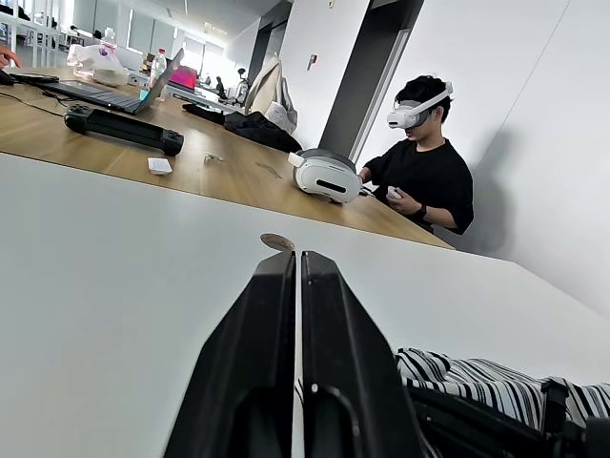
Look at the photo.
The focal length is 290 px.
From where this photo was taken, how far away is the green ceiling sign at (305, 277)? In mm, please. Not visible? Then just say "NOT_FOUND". NOT_FOUND
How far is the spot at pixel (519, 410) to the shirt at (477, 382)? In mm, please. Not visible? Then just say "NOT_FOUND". 35
